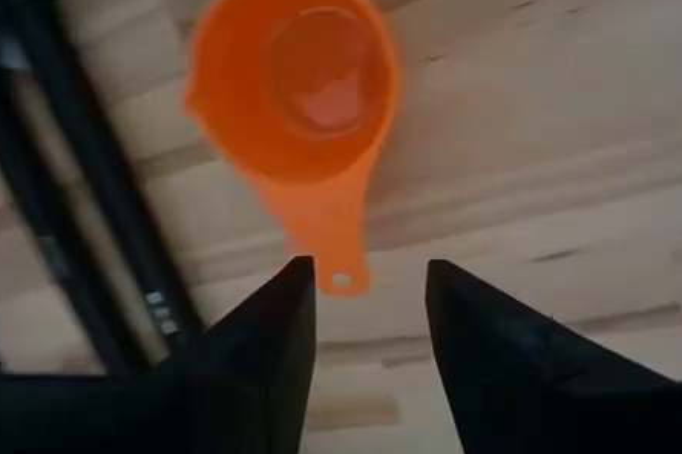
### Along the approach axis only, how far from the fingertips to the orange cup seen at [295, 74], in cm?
15.1 cm along the approach axis.

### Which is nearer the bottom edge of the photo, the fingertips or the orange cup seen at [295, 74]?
The fingertips are nearer the bottom of the photo than the orange cup seen at [295, 74].

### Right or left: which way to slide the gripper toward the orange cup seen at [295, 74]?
I'm going with left.

